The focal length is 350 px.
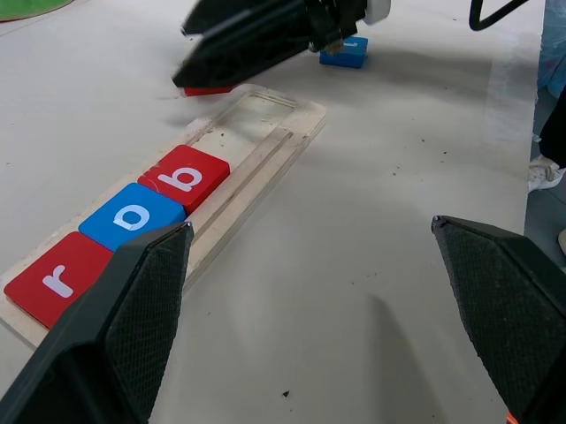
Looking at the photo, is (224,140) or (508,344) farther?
(224,140)

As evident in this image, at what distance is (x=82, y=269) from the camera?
0.122m

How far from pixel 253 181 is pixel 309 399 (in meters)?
0.094

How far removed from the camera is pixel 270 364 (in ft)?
0.359

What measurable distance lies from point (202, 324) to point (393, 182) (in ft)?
0.354

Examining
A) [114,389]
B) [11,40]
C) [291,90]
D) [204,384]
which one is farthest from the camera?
[11,40]

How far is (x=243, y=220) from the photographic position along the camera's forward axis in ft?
0.489

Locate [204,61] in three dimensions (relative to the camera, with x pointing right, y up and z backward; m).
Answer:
(-0.039, 0.075, -0.171)

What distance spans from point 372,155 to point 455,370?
0.107m

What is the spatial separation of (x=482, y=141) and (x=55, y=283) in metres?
0.212

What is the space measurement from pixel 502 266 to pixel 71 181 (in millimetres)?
174

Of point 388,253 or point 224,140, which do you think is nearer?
point 388,253

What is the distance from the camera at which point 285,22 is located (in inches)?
6.39

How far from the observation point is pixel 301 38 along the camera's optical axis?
17.2 centimetres

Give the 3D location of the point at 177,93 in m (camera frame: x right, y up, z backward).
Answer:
(-0.066, 0.075, -0.216)

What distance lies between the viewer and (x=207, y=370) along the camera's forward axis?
10.8cm

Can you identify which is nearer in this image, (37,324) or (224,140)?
(37,324)

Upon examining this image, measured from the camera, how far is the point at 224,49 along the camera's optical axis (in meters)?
0.167

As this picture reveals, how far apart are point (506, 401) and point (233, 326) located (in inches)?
3.11

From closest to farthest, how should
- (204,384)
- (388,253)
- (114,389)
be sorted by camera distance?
(114,389) < (204,384) < (388,253)

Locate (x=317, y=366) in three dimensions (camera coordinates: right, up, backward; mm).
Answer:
(11, -49, -110)

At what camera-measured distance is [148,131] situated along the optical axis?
190 millimetres

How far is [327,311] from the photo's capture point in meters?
0.123
